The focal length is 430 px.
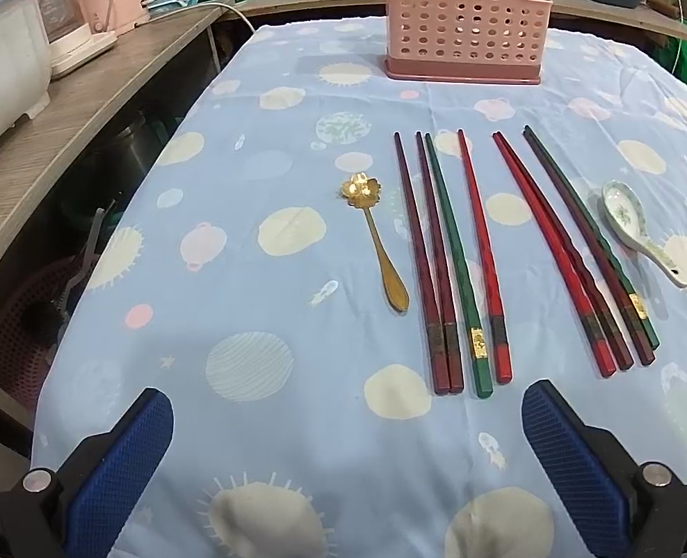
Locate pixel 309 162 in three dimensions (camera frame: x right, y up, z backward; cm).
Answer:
(-2.8, 9.4, -33.8)

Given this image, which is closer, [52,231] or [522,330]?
[522,330]

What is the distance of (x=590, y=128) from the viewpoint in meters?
0.35

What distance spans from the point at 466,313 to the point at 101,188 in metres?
0.65

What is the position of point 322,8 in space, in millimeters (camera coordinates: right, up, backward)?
(-40, 507, -688)

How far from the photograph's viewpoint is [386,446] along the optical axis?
0.623ft

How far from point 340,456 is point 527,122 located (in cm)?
33.5

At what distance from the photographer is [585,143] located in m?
0.33

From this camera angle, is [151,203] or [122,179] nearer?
[151,203]

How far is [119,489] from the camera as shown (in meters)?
0.08

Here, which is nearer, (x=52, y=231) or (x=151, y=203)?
(x=151, y=203)

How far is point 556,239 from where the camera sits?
261 mm

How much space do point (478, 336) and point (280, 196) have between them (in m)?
0.18

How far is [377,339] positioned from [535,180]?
18.8 centimetres

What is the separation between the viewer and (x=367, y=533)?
16.5cm

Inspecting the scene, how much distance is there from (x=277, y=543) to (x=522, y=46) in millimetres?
496

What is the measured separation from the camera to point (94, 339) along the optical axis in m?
0.24

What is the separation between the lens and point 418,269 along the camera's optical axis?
257 mm

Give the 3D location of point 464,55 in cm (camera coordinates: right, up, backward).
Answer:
(13.1, 24.0, -40.4)

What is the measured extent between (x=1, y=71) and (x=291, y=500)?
19.66 inches

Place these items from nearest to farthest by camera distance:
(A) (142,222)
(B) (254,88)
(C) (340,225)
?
1. (C) (340,225)
2. (A) (142,222)
3. (B) (254,88)

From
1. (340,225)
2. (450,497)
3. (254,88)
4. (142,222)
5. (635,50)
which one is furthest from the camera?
(635,50)

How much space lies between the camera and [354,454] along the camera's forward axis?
188mm
